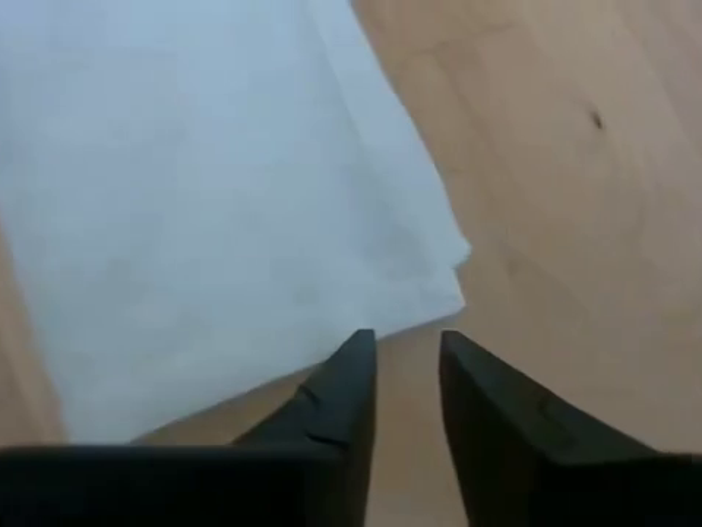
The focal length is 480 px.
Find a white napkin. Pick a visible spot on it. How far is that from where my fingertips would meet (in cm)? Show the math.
Where the fingertips would meet: at (410, 346), depth ≈ 10.9 cm
White napkin: at (212, 177), depth ≈ 14.1 cm
Ahead = object depth - fingertip depth = 14.1 - 10.9 = 3.2 cm
Right of the fingertips ≈ -5.5 cm
Down from the fingertips ≈ -4.4 cm
Total distance = √(ahead² + right² + down²) = √(3.2² + (-5.5)² + (-4.4)²) = 7.7 cm
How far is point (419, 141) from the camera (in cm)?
15.6
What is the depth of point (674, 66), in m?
0.180
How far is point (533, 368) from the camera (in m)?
0.147
